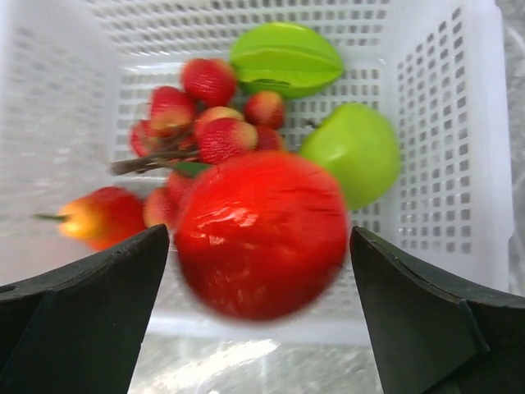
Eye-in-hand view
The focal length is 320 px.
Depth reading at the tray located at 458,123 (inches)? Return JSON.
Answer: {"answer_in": 8.2}
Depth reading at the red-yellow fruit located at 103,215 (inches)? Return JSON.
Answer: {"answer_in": 9.8}
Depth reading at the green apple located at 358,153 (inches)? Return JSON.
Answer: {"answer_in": 8.8}
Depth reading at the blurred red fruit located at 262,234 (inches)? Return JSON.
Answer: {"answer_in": 4.9}
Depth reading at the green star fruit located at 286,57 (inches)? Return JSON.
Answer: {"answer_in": 10.2}
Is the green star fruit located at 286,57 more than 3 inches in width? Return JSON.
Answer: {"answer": false}
